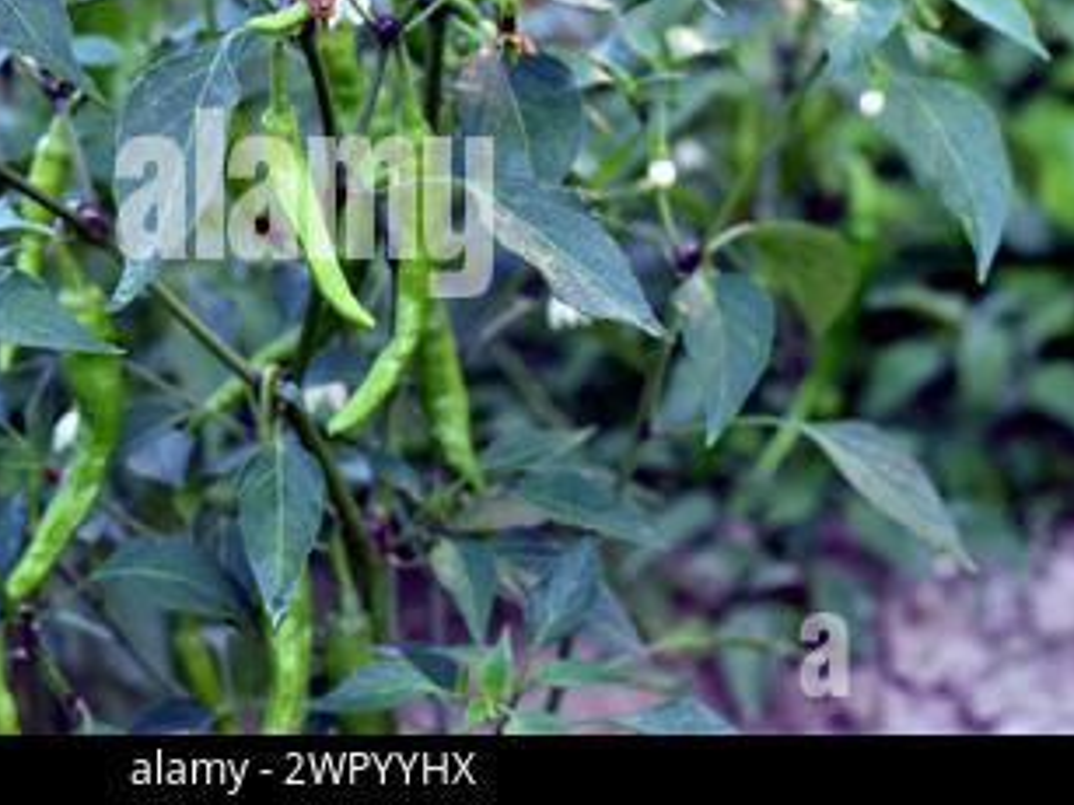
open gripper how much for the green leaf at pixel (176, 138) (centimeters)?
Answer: approx. 2.4 cm
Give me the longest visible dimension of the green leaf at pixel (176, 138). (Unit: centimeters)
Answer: approx. 6.4 cm
